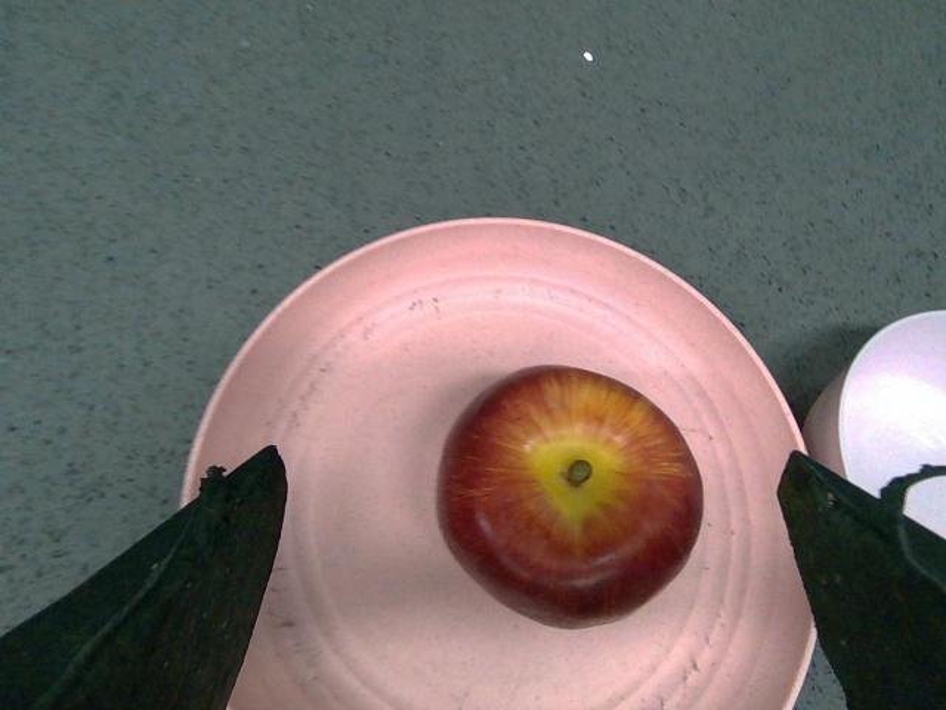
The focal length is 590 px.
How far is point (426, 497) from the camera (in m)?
0.227
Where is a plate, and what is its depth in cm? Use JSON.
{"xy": [356, 376], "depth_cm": 24.0}
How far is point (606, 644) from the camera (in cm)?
21.3
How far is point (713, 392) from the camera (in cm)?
24.2
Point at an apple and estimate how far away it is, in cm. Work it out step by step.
Position in the image: (569, 484)
Opposite edges: (474, 400), (661, 588)
Size in pixels = sqrt((661 - 474)^2 + (588 - 400)^2) = 265 px
Physical size: about 7.5 cm
Distance = focal length * physical size / size in pixels = 590 * 7.5 / 265 = 16.7 cm
